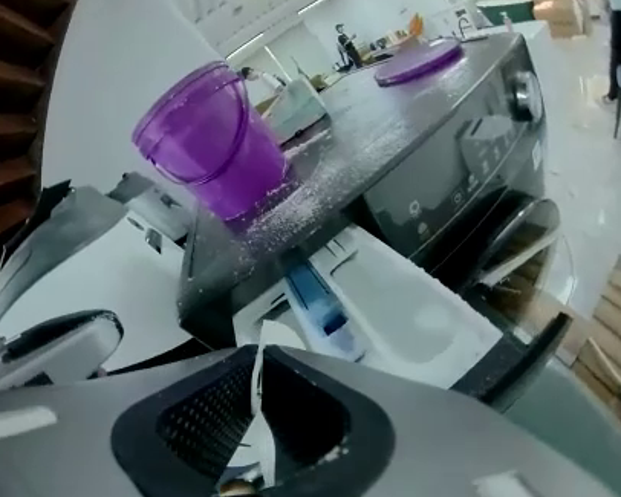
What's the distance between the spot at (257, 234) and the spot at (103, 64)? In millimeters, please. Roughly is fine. Estimated: 1633mm.
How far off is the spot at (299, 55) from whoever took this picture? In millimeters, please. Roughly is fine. The depth is 4370mm.
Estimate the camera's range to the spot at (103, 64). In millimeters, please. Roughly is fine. The camera is 771mm from the spot at (103, 64).
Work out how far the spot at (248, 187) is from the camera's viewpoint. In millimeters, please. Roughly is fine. About 266mm from the camera.
